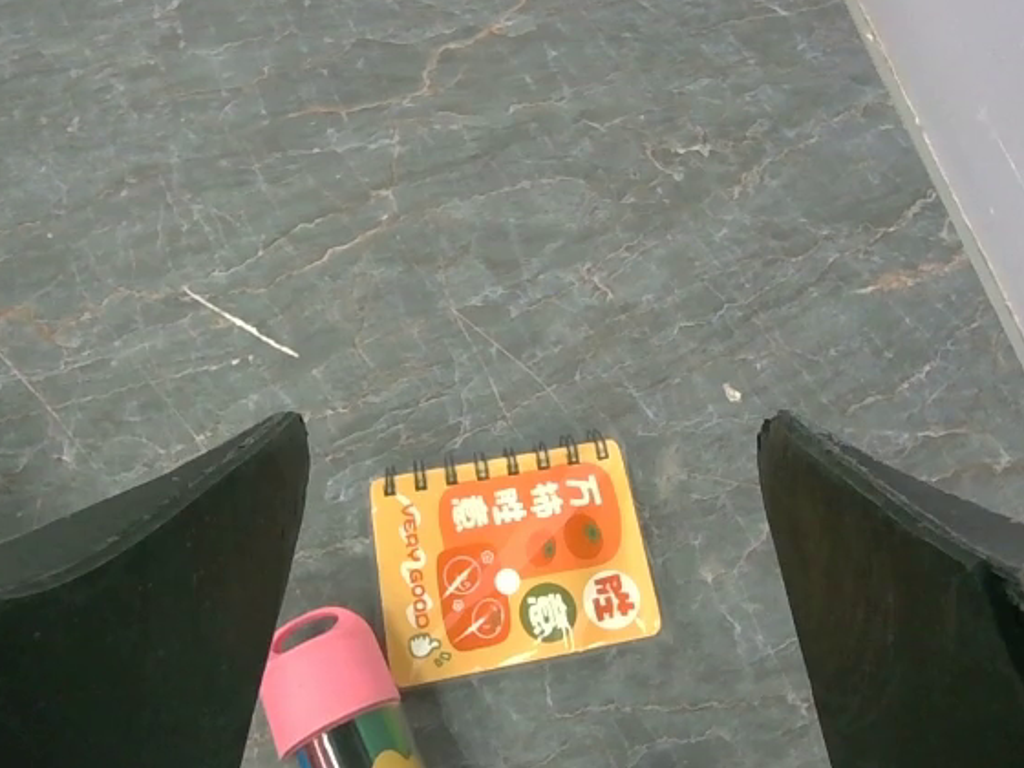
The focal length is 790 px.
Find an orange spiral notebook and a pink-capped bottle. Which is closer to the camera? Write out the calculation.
Orange spiral notebook: at (518, 560), depth ≈ 31.3 cm
Pink-capped bottle: at (328, 684), depth ≈ 25.9 cm
Compare the depths: 25.9 < 31.3
Answer: pink-capped bottle
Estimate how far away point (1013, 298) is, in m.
0.419
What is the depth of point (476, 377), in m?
0.362
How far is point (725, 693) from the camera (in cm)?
30.3
